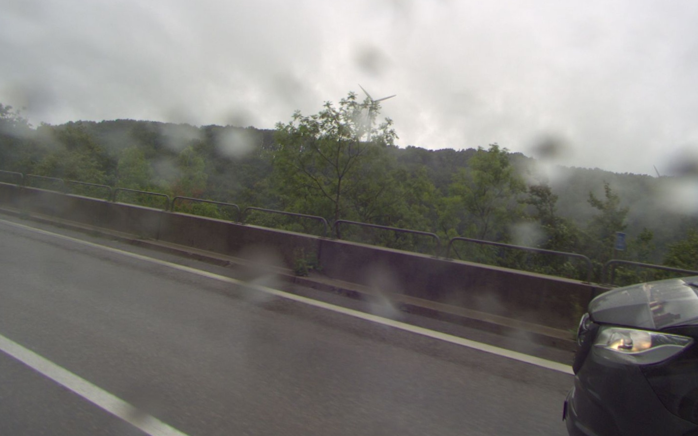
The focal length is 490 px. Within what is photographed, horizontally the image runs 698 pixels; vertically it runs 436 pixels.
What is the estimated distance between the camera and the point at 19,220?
14.2 metres

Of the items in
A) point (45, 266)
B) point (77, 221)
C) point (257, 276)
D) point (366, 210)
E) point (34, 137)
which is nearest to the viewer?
point (45, 266)

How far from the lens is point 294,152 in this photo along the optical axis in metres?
17.3

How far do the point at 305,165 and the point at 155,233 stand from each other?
5794 mm

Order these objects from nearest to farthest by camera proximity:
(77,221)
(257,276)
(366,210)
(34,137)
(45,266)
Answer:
1. (45,266)
2. (257,276)
3. (77,221)
4. (366,210)
5. (34,137)

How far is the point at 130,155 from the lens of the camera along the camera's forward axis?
28.1 meters

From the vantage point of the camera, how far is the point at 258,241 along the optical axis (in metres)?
10.5

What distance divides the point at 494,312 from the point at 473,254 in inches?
378

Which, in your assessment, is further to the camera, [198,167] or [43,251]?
[198,167]

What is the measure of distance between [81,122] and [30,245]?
26499mm

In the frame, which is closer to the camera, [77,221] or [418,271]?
[418,271]

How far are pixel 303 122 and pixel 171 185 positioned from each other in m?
16.0

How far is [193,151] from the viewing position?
35.2m

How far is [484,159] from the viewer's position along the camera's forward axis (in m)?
17.5

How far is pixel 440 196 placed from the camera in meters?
18.5

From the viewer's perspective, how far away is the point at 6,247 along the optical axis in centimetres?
930

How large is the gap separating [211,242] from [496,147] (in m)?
10.3

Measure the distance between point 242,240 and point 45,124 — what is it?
32.8 metres

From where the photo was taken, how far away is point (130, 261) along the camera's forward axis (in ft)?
31.5

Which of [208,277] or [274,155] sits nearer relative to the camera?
[208,277]

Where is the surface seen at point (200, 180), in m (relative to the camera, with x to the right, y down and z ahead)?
(-10.74, -2.68, 36.38)

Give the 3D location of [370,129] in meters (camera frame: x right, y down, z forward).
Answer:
(0.77, -2.95, 16.77)

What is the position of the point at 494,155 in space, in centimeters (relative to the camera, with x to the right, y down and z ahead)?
(523, -217, 1701)
